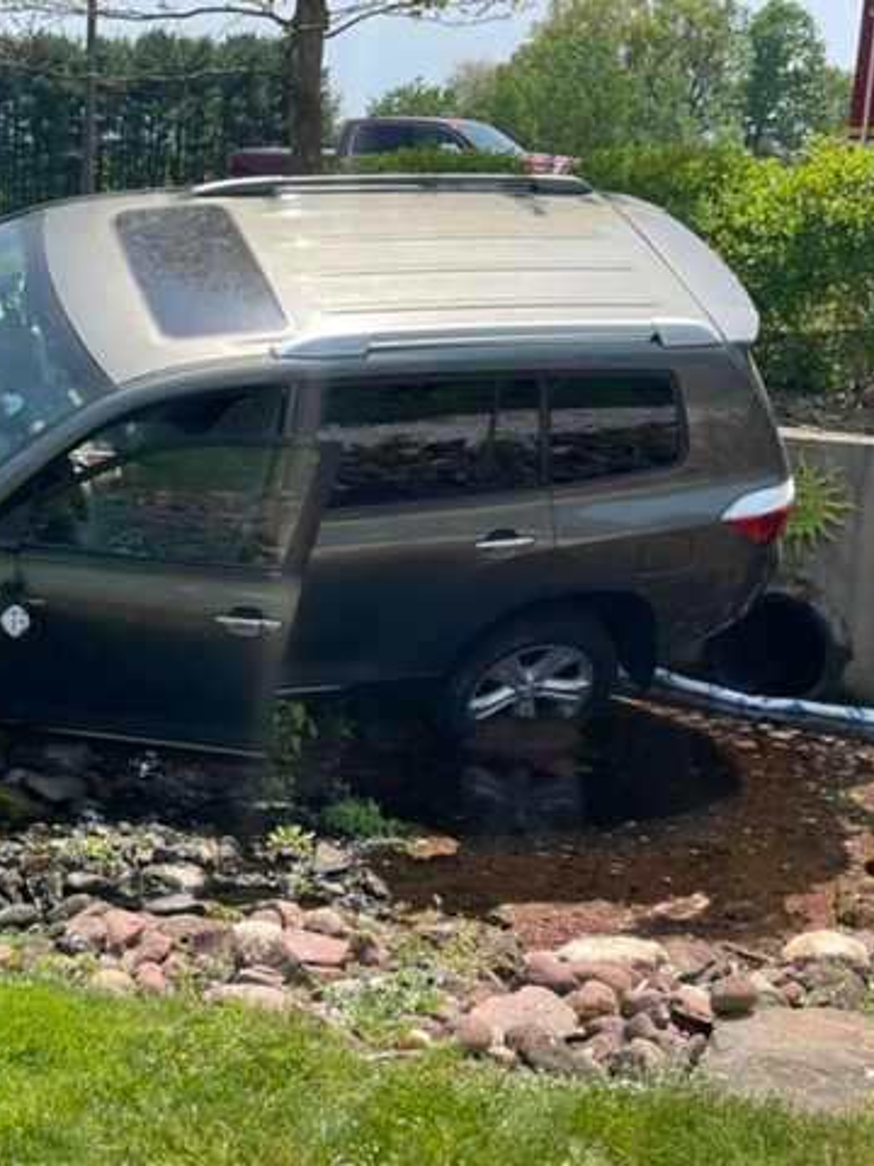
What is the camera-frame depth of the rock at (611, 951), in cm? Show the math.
Edges: (555, 949), (668, 955)
True size across the line of sight ~ 36.4 cm
Size in the image = sqrt((668 - 555)**2 + (955 - 949)**2) = 113 px
Focal length ~ 2010 px
Depth = focal length * true size / size in the image = 2010 * 36.4 / 113 = 647.5 cm
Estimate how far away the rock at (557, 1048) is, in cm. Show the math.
Edges: (505, 1031), (599, 1072)
True size across the line of sight ~ 26.9 cm
Size in the image = sqrt((599 - 505)**2 + (1072 - 1031)**2) = 103 px
Depth = focal length * true size / size in the image = 2010 * 26.9 / 103 = 524.9 cm
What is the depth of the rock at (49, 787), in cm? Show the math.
Edges: (12, 780), (85, 788)
True size across the line of sight ~ 28.0 cm
Size in the image = sqrt((85 - 12)**2 + (788 - 780)**2) = 73 px
Depth = focal length * true size / size in the image = 2010 * 28.0 / 73 = 771.0 cm
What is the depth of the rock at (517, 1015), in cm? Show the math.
Edges: (469, 1012), (576, 1013)
True size across the line of sight ~ 29.9 cm
Size in the image = sqrt((576 - 469)**2 + (1013 - 1012)**2) = 107 px
Depth = focal length * true size / size in the image = 2010 * 29.9 / 107 = 561.7 cm
